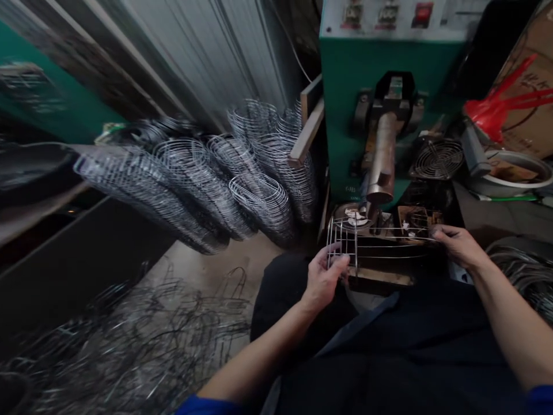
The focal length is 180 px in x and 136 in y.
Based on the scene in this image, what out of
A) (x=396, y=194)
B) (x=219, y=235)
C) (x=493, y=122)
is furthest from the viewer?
(x=219, y=235)

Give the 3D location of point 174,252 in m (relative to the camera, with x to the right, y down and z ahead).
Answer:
(-0.531, 0.333, 1.267)

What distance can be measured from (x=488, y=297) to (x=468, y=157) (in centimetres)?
34.6

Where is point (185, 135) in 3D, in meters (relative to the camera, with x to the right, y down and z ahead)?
(-0.560, -0.640, 1.472)

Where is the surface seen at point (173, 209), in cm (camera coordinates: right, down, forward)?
(-37.5, 1.0, 89.0)

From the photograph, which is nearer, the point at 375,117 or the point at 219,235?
the point at 375,117

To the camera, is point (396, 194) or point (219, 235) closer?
point (396, 194)

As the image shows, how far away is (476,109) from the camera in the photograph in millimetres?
332

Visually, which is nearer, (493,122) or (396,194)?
(493,122)

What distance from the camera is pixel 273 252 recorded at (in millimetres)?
1109

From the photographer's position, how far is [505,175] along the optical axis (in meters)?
0.442

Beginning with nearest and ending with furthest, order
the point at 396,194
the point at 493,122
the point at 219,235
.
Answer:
the point at 493,122 < the point at 396,194 < the point at 219,235

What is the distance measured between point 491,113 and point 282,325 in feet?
2.582

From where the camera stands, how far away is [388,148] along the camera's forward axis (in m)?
0.282

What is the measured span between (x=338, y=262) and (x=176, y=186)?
671 millimetres

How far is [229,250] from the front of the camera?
1190mm

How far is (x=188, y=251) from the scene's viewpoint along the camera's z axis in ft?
4.052

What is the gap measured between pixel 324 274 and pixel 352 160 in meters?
0.553

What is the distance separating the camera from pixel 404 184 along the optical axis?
25.65 inches

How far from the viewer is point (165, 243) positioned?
1175mm

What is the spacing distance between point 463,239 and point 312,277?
29.4cm

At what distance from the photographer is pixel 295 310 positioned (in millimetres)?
305

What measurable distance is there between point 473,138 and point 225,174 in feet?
2.501
